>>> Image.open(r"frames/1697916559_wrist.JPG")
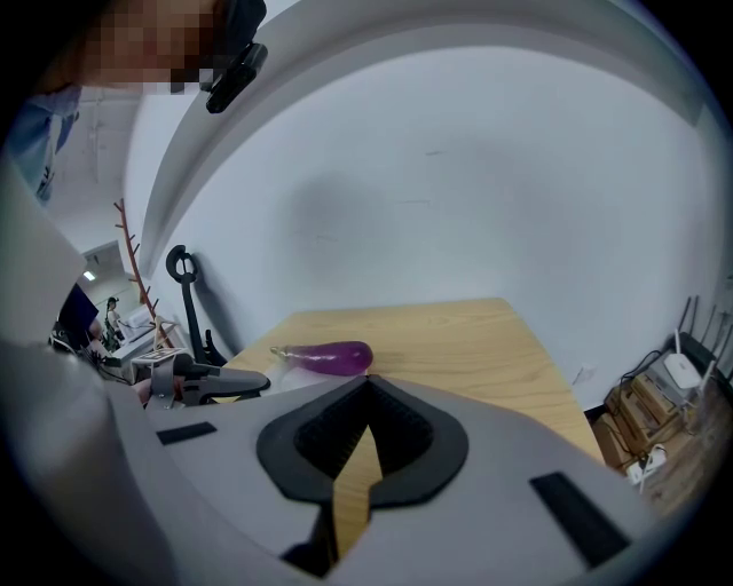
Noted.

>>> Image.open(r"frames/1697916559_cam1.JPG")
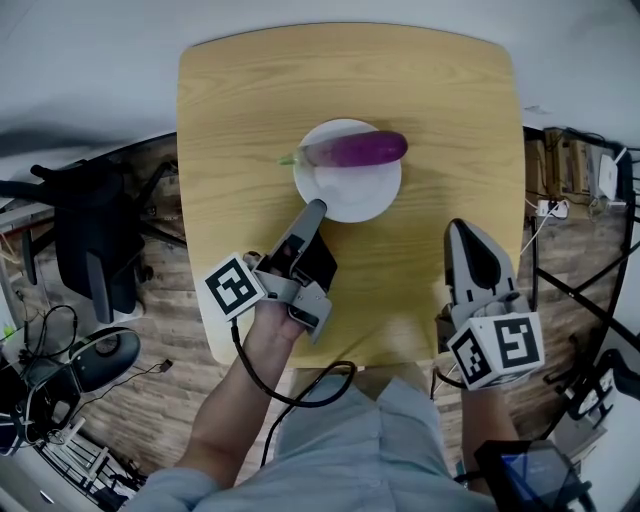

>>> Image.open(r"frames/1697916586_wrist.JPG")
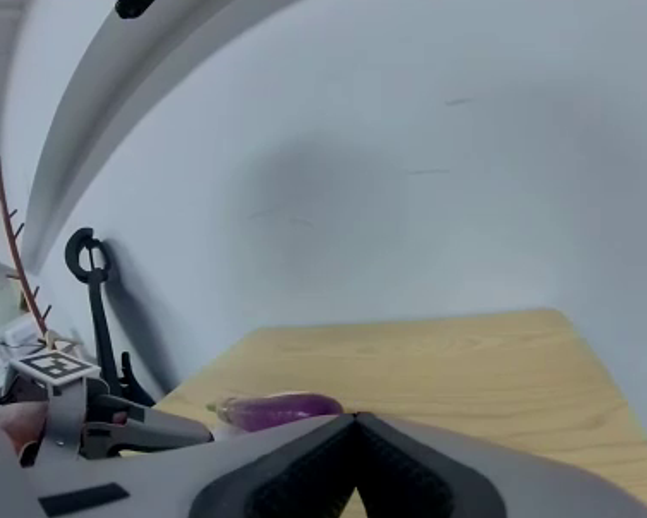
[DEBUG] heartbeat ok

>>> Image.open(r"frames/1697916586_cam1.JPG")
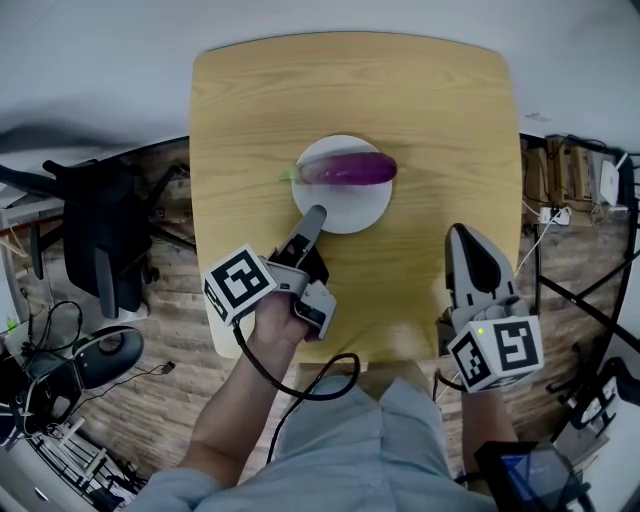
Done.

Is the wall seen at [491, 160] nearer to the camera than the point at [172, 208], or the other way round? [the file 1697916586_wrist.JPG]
I'd say the wall seen at [491, 160].
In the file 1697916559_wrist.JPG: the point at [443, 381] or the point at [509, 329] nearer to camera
Going with the point at [443, 381].
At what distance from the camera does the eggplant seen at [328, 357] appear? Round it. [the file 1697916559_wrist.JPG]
The eggplant seen at [328, 357] sits about 22 centimeters away.
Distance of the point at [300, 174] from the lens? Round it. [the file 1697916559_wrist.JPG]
I'd estimate 37 centimeters.
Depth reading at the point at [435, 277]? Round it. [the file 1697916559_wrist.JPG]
38 centimeters, roughly.
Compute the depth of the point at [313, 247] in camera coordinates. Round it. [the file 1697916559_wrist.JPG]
Estimated at 44 centimeters.
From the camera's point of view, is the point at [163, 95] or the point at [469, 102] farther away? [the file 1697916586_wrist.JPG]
The farther one is the point at [163, 95].
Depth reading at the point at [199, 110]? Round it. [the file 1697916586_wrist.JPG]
Maybe 49 centimeters.
